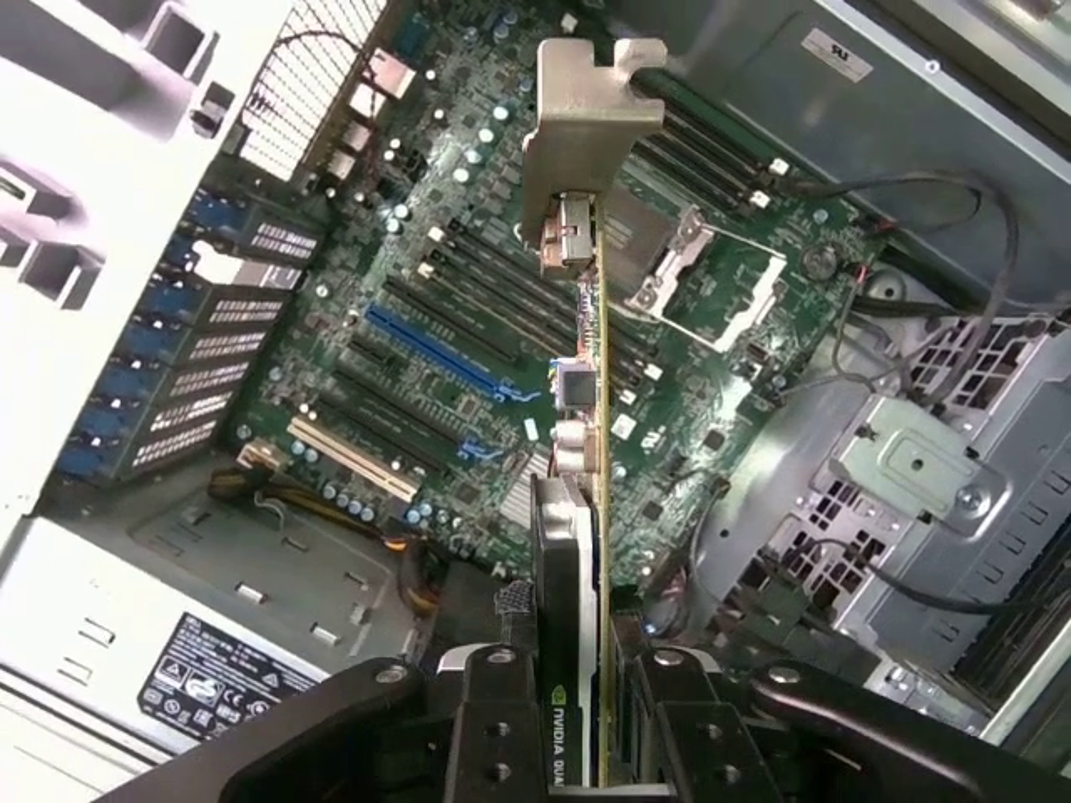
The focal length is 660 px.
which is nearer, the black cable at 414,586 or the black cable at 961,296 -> the black cable at 414,586
